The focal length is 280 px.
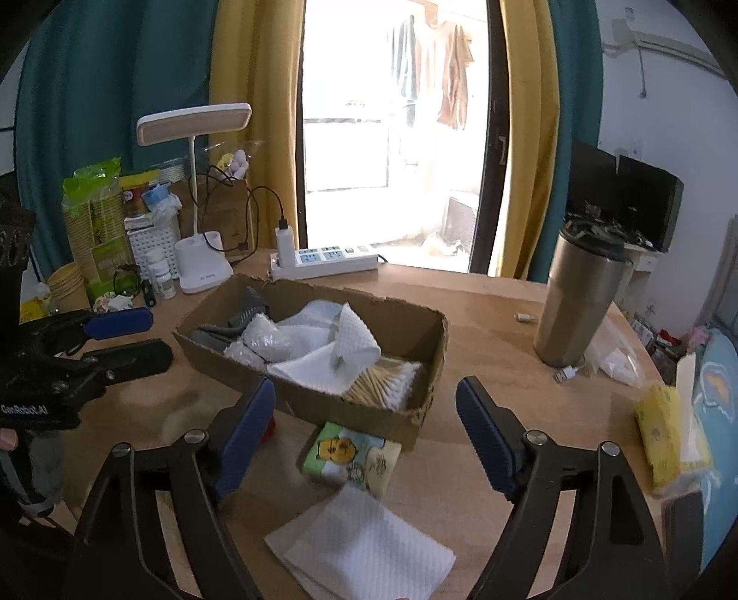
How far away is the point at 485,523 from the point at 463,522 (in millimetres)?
18

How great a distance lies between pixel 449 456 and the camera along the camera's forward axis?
0.674ft

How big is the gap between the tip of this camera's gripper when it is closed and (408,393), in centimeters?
10.7

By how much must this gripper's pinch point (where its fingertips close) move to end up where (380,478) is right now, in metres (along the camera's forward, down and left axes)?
(0.041, 0.086, -0.010)

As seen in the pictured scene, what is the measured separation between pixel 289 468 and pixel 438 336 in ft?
0.600

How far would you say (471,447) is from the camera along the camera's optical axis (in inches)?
8.31

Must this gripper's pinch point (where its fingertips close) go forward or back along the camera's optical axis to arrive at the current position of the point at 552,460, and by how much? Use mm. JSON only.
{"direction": "back", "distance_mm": 70}

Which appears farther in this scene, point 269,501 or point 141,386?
point 141,386

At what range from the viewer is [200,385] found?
0.264 metres

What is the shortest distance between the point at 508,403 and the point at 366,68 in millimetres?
1686

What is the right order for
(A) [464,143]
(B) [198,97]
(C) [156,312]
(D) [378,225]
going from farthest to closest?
1. (D) [378,225]
2. (A) [464,143]
3. (B) [198,97]
4. (C) [156,312]

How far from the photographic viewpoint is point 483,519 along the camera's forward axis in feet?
0.502

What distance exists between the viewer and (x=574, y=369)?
10.43 inches

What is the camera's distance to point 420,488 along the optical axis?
18.3 centimetres

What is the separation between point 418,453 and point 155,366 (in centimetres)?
20.2

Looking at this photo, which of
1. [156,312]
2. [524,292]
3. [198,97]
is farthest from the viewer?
[198,97]

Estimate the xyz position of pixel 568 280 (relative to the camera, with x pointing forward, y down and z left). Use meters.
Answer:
(0.236, -0.022, -0.209)

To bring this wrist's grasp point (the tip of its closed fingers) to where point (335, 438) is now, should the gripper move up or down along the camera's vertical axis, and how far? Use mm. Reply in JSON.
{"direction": "down", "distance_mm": 67}

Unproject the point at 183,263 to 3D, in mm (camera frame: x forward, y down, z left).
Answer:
(428, -68, 321)

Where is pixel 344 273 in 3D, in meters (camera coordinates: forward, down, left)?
(0.487, -0.048, 0.034)

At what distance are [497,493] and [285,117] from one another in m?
0.690

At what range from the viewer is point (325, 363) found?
8.48 inches

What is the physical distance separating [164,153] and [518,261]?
3.756ft

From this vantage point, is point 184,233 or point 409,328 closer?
point 409,328

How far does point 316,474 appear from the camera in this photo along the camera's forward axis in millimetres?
177

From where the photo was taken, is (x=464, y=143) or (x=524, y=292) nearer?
(x=524, y=292)

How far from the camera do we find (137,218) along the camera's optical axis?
0.380 metres
